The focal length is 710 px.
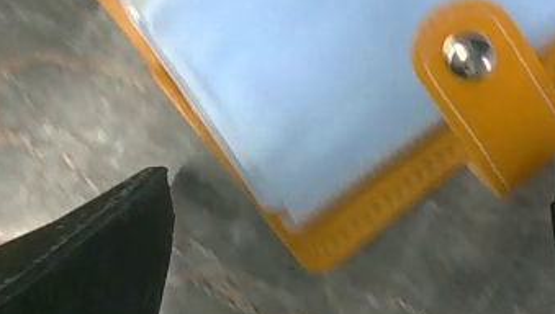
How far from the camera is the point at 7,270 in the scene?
3.82 inches

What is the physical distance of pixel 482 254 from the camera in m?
0.156

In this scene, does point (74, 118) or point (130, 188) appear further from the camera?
point (74, 118)

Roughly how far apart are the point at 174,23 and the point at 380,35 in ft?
0.137

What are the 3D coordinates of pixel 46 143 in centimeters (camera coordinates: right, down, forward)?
(-5.1, -0.3, 16.6)

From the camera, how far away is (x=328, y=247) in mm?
151

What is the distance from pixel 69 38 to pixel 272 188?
59mm

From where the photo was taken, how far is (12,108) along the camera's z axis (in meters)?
0.166

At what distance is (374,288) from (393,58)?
0.052 metres

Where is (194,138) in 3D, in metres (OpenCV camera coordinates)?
(-0.018, -0.004, 0.162)

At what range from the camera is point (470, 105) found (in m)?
0.133

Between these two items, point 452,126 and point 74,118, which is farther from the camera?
point 74,118

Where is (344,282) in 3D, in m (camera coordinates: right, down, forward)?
(0.015, 0.028, 0.160)

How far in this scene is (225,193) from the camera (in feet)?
0.531

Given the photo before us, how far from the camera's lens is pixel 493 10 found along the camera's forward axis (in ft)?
0.430

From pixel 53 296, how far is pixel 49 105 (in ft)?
0.249

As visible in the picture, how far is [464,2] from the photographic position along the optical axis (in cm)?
13.3

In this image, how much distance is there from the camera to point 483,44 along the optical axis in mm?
131

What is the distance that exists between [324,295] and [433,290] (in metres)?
0.024

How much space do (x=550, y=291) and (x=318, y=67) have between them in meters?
0.073
